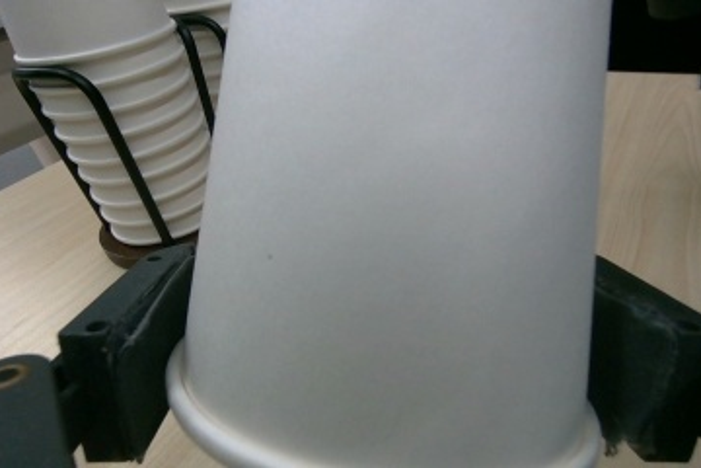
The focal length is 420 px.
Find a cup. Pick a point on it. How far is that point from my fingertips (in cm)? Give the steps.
Where the fingertips would meet: pixel (367, 262), depth ≈ 11.4 cm
Cup: pixel (396, 213), depth ≈ 5.5 cm
Forward = object depth − fingertip depth = 5.5 − 11.4 = -5.9 cm
Right of the fingertips ≈ -0.1 cm
Down from the fingertips ≈ -1.0 cm
Total distance = √(forward² + right² + down²) = √((-5.9)² + (-0.1)² + (-1.0)²) = 6.0 cm
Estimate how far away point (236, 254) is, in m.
0.06
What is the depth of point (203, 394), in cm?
6.9
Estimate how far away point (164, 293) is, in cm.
7.8
